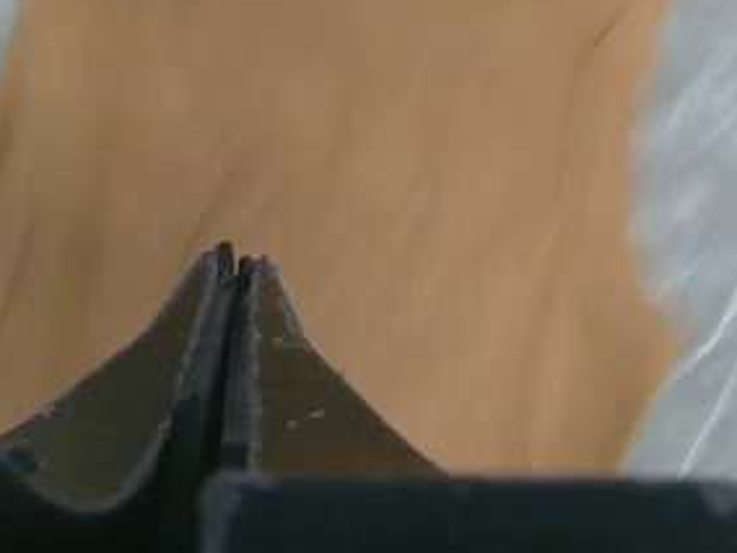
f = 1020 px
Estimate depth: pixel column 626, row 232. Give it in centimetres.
40.1 centimetres
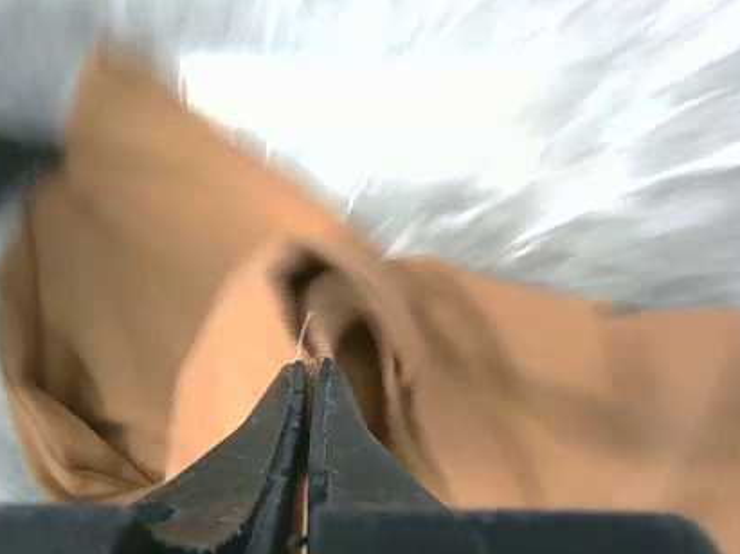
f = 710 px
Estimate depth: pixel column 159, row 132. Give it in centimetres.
27.6 centimetres
